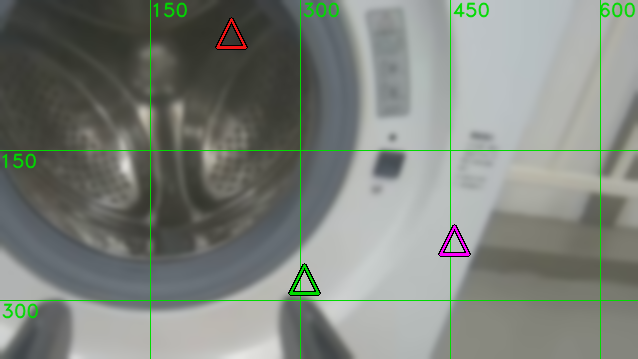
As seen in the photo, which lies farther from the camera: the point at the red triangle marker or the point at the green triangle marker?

point at the red triangle marker

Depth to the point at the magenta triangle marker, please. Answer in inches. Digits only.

21.1

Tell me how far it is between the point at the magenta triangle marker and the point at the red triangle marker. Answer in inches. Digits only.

16.2

